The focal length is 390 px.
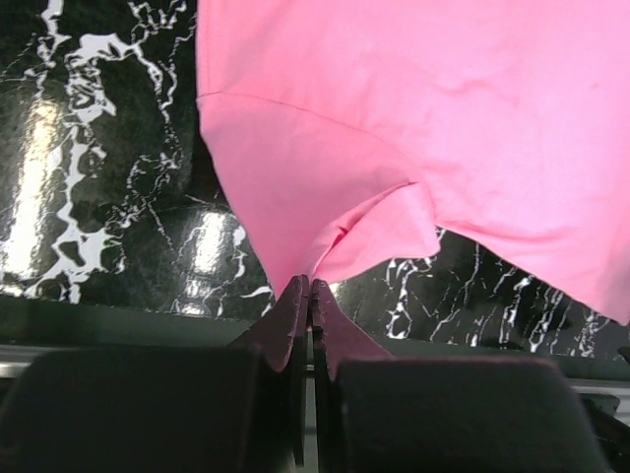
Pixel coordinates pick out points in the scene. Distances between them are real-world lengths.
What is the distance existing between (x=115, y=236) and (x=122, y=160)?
4.7 centimetres

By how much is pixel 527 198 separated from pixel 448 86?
14.8 cm

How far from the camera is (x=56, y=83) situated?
0.671 ft

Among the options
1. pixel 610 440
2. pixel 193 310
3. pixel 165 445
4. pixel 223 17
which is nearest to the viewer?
pixel 165 445

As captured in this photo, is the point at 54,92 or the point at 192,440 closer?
the point at 192,440

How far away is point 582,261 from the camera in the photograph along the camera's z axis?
0.44m

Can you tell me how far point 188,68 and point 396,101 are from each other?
5.99 inches

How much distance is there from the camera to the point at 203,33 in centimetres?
22.4

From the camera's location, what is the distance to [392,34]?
0.27 metres

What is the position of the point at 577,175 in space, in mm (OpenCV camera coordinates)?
(273, -67, 397)

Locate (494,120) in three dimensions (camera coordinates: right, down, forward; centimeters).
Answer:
(15.9, -10.6, 34.0)

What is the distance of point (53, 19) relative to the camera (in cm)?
19.7

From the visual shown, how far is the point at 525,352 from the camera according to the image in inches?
17.56

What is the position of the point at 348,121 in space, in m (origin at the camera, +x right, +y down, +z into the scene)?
(0.024, -0.088, 0.284)

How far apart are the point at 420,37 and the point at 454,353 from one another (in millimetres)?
296

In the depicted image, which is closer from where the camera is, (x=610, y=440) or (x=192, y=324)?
(x=192, y=324)

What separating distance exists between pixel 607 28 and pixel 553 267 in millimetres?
240

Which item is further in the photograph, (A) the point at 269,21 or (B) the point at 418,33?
(B) the point at 418,33

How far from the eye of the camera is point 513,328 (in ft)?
1.39

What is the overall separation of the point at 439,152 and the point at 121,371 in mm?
324

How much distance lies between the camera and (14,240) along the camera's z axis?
214mm

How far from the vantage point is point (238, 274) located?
0.28 metres

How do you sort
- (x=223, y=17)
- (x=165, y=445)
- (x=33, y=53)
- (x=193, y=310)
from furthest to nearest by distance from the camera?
(x=193, y=310) > (x=223, y=17) > (x=33, y=53) > (x=165, y=445)
